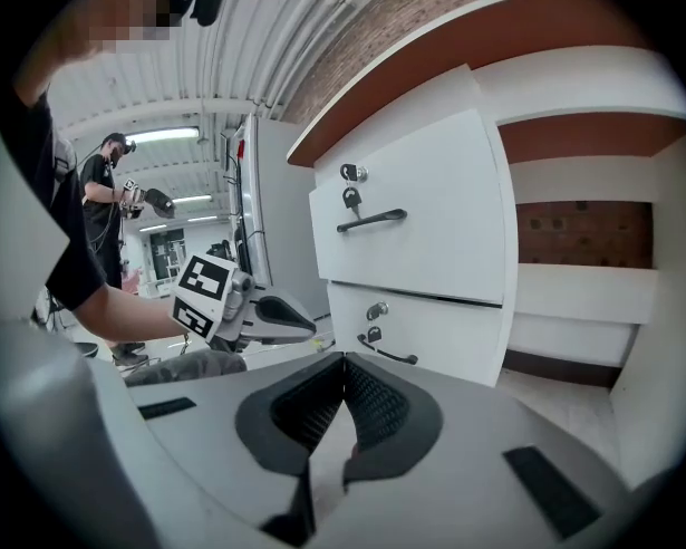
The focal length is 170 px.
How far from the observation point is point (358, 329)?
30.0 cm

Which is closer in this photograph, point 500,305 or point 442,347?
point 500,305

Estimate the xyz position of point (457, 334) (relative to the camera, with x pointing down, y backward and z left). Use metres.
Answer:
(0.068, -0.162, -0.128)

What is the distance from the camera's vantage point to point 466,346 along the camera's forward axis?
6.11 inches

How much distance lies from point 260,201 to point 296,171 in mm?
358

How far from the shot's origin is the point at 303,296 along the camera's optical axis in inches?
47.80

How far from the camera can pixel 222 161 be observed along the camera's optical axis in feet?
9.312

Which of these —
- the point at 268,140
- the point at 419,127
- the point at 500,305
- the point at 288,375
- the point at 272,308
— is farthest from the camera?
the point at 268,140

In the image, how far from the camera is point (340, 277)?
289 mm

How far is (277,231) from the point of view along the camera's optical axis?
1.056 metres

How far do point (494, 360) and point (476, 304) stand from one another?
6.8 cm

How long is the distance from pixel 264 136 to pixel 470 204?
1360mm

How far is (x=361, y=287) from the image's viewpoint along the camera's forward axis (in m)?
0.272

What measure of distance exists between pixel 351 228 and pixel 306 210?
1.049m

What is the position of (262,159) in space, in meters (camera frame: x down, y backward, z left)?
(-0.766, -0.936, 0.539)

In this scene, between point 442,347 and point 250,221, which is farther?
point 250,221

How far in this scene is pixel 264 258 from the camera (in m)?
1.028

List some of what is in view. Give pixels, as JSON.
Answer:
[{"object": "bystander", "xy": [108, 188]}]
